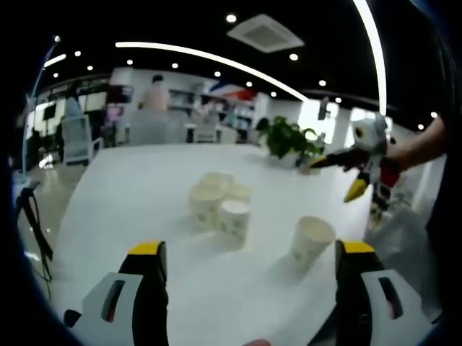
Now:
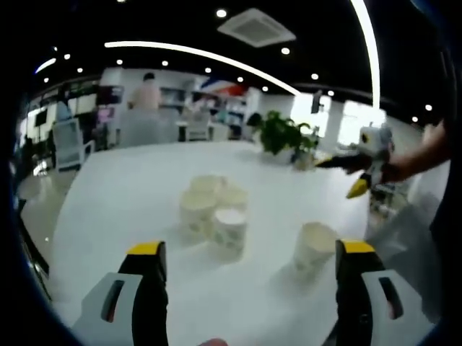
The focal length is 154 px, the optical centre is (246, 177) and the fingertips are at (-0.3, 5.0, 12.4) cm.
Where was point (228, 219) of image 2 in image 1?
[233, 209]
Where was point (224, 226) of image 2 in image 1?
[229, 216]
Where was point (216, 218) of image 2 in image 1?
[222, 208]
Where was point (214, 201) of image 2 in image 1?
[221, 194]
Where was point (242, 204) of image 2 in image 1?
[247, 198]
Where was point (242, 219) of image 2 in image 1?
[246, 210]
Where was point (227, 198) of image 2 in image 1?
[233, 192]
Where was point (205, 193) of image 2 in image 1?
[213, 187]
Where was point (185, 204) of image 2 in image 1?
[195, 195]
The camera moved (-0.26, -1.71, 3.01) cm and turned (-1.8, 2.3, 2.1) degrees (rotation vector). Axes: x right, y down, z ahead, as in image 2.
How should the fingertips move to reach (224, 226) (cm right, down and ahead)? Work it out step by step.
In image 1: (229, 216)
Lens distortion: too large to triangulate
Estimated depth ≈ 22.2 cm
Right of the camera ≈ -3.4 cm
Down from the camera ≈ 7.5 cm
From the fingertips = (right, down, depth) − fingertips = (-3.4, 7.5, 22.2) − (-0.3, 5.0, 12.4) = (-3.1, 2.5, 9.8) cm
If I closed now, would that point be between the fingertips? no
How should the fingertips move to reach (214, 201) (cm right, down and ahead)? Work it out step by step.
In image 1: (221, 194)
Lens distortion: small
With the camera's turn undone = (221, 194) rotated by (1.8, -2.3, -2.1) degrees = (215, 190)
Disparity in y = 190 − 201 = -11 px
Pixels from centre = 190 − 177 = 13 px
Depth = (focal length × move down − pixels from centre × move ahead) ÷ disparity = (154 × (-1.71) − 13 × 3.01) ÷ (-11) = (-263.34 − 39.13) ÷ (-11) = -302.47 ÷ (-11) = 27.5 cm
Right of the camera ≈ -5.9 cm
Down from the camera ≈ 4.5 cm
From the fingertips = (right, down, depth) − fingertips = (-5.9, 4.5, 27.5) − (-0.3, 5.0, 12.4) = (-5.6, -0.5, 15.1) cm
If I closed now, would that point be between the fingertips? no
